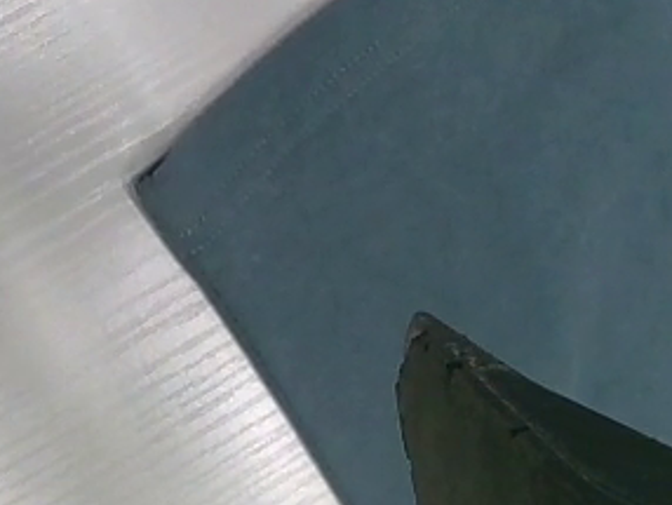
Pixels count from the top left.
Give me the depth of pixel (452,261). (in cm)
24.2cm.

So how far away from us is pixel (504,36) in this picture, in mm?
232mm.

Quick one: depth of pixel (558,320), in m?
0.263m.

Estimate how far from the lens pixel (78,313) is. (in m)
0.205m.

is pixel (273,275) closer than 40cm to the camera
Yes.

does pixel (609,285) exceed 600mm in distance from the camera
No.

